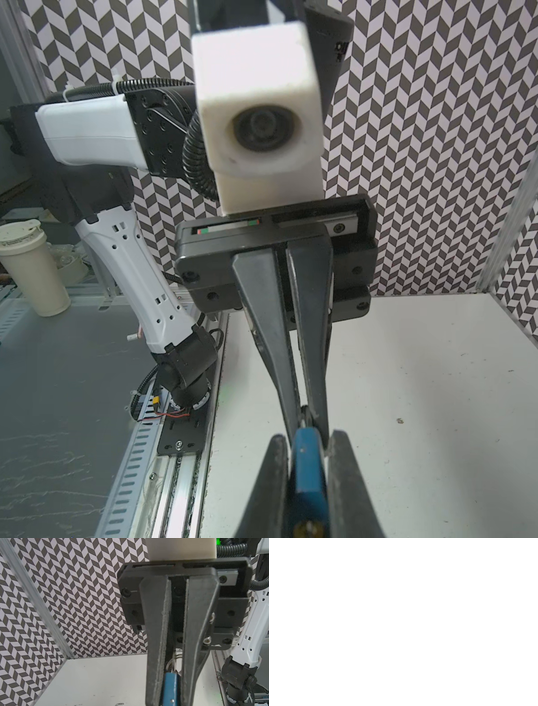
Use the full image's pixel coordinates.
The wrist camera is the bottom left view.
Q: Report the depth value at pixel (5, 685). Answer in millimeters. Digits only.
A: 643
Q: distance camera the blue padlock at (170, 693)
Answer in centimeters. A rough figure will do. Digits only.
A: 8
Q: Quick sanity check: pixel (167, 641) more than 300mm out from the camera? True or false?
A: false
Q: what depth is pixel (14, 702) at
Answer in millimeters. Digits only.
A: 654
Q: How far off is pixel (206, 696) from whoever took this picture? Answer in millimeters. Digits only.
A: 501
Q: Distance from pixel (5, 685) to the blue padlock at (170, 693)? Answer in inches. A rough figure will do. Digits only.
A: 29
